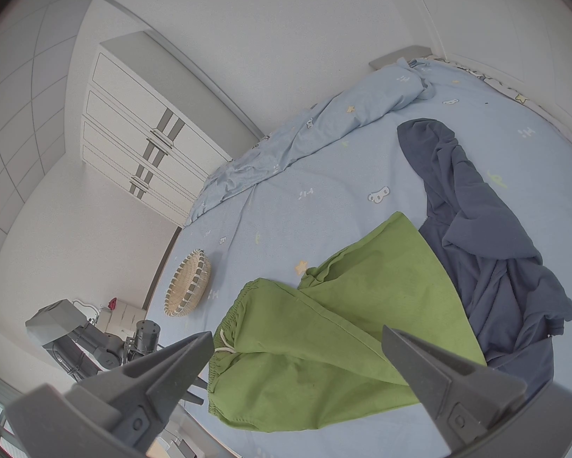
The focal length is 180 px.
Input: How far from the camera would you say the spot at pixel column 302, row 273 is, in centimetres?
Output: 37.9
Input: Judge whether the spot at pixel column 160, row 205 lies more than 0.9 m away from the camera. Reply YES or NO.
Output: YES.
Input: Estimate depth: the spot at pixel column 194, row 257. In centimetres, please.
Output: 71.2
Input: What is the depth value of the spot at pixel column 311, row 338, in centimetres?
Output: 21.5
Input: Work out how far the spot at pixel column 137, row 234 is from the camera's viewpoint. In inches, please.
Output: 111.7
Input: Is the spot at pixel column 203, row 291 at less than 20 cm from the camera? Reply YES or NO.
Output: NO.
